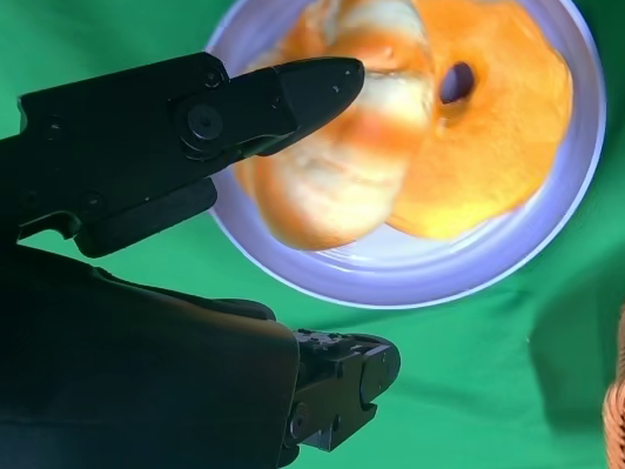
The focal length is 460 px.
the surface at (86,178) range from camera (meters) = 0.071
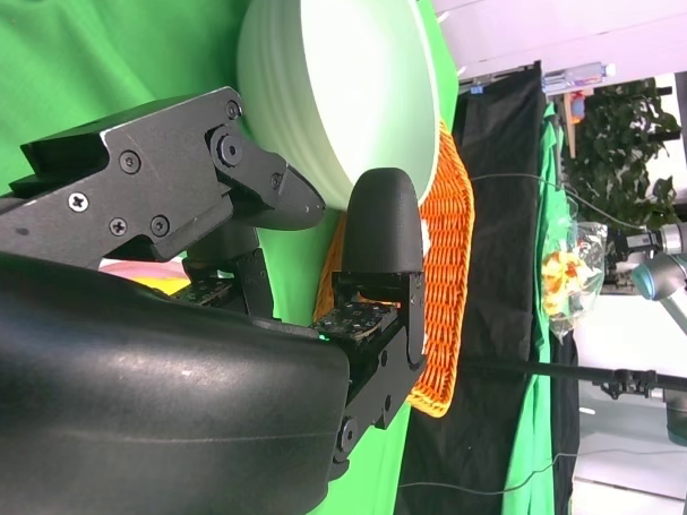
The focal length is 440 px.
the surface at (501,466) range from camera (meters) = 0.793
